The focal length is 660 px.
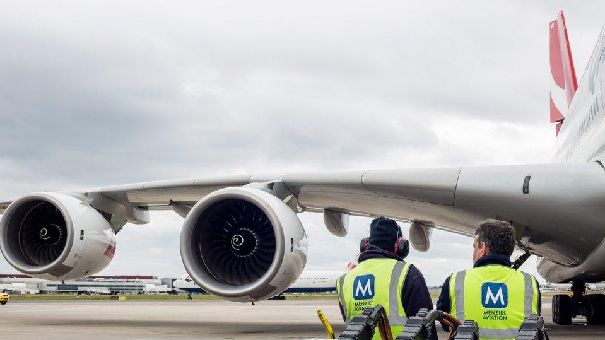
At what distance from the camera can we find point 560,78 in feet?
54.0

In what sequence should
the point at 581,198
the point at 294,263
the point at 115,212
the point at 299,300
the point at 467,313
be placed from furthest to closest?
the point at 299,300, the point at 115,212, the point at 294,263, the point at 581,198, the point at 467,313

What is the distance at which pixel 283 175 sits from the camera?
877cm

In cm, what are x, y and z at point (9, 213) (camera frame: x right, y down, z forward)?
(-453, 67, 1022)

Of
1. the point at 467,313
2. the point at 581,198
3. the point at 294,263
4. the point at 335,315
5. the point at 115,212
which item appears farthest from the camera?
the point at 335,315

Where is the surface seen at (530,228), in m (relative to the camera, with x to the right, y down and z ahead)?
(2.64, 0.68, 7.68)

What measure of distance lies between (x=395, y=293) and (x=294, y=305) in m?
29.9

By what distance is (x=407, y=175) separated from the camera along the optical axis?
770cm

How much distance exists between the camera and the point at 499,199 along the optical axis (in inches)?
281

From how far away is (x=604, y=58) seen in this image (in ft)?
26.2

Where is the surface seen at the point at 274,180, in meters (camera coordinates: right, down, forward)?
(-0.38, 0.14, 8.82)

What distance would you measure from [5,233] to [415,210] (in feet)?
20.5

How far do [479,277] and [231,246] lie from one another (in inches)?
235

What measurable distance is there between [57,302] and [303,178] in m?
36.1

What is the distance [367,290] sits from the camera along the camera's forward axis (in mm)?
3223

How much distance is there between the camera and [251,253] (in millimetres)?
8419

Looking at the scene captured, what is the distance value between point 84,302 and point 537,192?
3727cm

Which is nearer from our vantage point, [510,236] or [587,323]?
[510,236]

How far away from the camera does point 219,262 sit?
853cm

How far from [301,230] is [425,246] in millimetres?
2892

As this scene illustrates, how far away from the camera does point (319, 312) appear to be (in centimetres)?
303

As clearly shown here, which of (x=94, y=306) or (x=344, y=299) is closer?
(x=344, y=299)
